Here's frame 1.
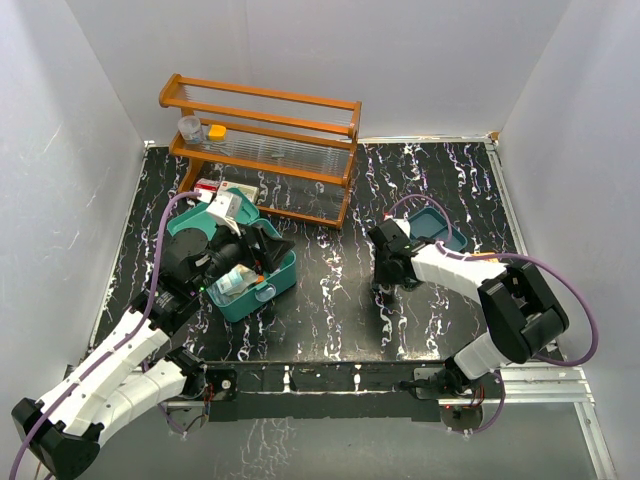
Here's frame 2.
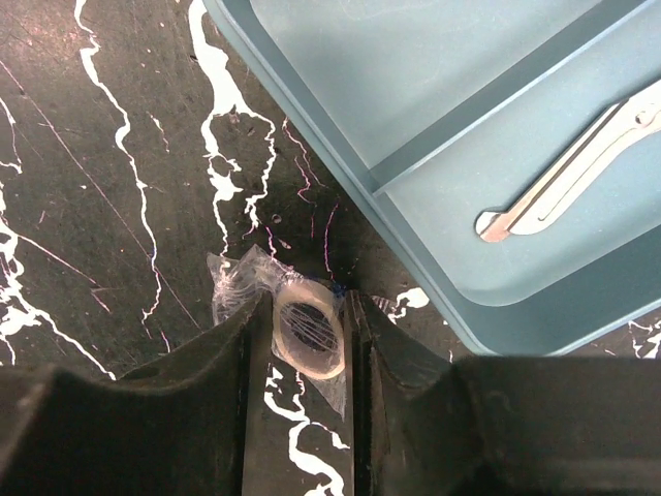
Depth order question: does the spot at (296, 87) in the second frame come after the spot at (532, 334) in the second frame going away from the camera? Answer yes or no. No
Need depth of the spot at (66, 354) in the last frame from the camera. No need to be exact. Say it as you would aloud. Seven inches
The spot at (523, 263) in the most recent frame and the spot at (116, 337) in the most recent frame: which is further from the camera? The spot at (116, 337) in the most recent frame
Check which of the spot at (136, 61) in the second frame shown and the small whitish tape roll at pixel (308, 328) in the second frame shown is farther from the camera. The small whitish tape roll at pixel (308, 328) in the second frame shown
